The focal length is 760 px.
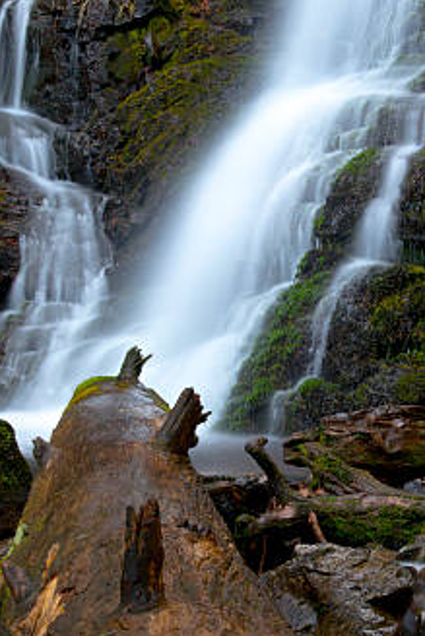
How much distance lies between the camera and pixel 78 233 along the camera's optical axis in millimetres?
13217

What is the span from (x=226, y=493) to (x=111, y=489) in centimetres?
178

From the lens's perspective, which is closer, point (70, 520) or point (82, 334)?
point (70, 520)

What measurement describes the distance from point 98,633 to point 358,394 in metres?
5.94

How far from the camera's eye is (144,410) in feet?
14.5

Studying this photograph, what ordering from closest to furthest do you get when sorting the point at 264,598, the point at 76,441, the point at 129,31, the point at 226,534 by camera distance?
the point at 264,598 → the point at 226,534 → the point at 76,441 → the point at 129,31

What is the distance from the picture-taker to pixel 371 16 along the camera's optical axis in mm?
13805

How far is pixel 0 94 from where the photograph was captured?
1639 centimetres

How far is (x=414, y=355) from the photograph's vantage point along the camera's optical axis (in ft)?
24.3

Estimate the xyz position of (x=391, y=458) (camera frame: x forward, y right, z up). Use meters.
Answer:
(5.91, 1.42, -1.12)

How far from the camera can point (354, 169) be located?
9727mm

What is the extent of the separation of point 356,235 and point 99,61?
30.6 feet

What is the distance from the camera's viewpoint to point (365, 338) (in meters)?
7.77

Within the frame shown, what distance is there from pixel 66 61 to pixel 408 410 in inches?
502

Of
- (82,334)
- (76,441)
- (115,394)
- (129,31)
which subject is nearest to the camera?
(76,441)

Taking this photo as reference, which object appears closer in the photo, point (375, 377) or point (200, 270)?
point (375, 377)

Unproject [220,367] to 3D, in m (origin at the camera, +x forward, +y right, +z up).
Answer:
(9.00, 0.10, -0.59)

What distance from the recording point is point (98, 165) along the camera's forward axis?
14.8 meters

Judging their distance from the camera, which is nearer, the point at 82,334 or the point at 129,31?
the point at 82,334

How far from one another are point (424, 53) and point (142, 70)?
6147mm

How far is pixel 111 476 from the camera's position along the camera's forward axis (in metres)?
3.23

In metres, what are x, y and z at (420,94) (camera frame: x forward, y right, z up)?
(10.88, 3.01, 3.24)

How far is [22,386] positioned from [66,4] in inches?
389
